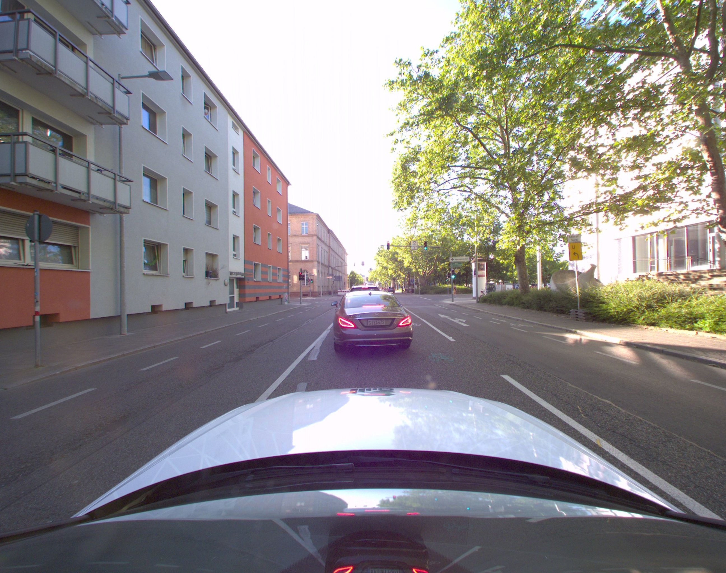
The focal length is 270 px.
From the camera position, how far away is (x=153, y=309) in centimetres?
1097

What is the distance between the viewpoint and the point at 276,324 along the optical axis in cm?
1199

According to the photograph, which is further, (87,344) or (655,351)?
(87,344)

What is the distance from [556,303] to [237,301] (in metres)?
18.4

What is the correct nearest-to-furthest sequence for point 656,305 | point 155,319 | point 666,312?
point 666,312
point 656,305
point 155,319

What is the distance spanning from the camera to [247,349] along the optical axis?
716cm

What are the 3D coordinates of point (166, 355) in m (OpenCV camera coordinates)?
(-5.01, 1.73, 6.76)

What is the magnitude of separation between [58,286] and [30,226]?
162 centimetres

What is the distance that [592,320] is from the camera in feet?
34.6

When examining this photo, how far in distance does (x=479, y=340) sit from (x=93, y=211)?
12.0m

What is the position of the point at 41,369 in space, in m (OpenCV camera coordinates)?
(-6.66, 1.70, 5.54)

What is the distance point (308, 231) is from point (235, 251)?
91.7 feet

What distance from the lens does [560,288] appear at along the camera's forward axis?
1306 cm

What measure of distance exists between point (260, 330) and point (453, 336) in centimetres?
687

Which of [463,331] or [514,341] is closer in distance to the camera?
[514,341]

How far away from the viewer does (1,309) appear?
6245 mm

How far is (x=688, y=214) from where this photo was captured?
7.76 meters

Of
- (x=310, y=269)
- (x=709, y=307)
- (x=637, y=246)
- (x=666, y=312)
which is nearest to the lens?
(x=709, y=307)

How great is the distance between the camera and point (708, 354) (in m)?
5.70

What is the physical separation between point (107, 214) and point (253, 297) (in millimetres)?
11504

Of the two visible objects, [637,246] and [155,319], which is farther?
[637,246]

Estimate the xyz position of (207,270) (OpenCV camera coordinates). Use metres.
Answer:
(-8.40, -0.74, 14.22)

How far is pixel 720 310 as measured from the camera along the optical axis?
6.90 meters
